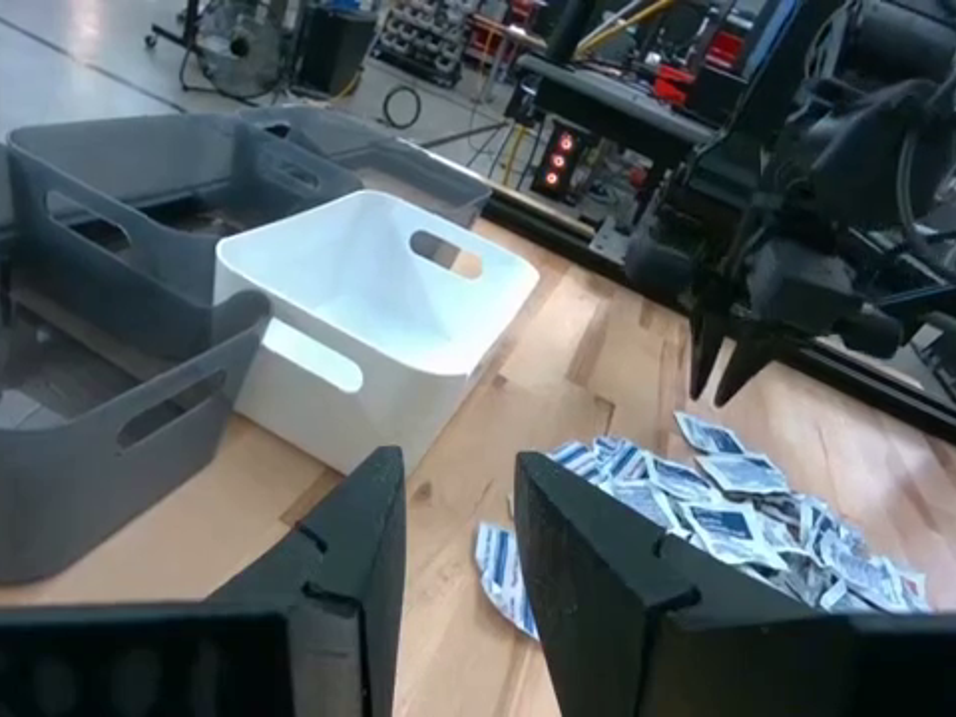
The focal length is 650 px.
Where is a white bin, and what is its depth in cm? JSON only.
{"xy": [387, 327], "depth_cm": 48.0}
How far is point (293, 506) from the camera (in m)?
0.327
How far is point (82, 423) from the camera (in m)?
0.217
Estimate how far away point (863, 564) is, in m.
0.432
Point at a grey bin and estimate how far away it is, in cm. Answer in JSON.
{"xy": [0, 381], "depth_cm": 34.0}
